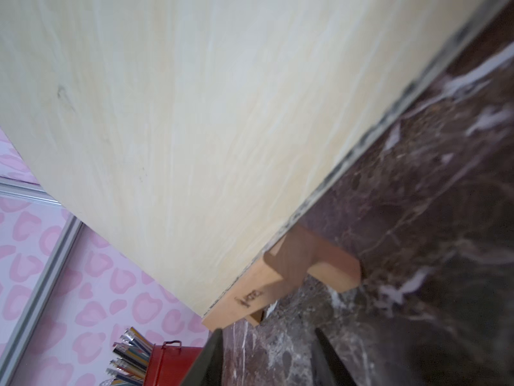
[request] distance left right from fingers to the board @ column 182, row 115? Give it in mm. No need to be exact.
[reply] left by 32
[request] What's the forward offset of the board @ column 182, row 115 from the fingertips along the tool axis? Give it in mm. No need to be exact. Digits only.
[reply] 24
[request] Aligning with the small easel @ column 266, row 276. Lateral correction? Vertical correction? Give it in mm. No need to be exact.
[reply] left by 0, then up by 18
[request] Compute the depth of the small easel @ column 266, row 276 in camera coordinates. Give it in mm. No need to be exact. Digits only.
[reply] 91
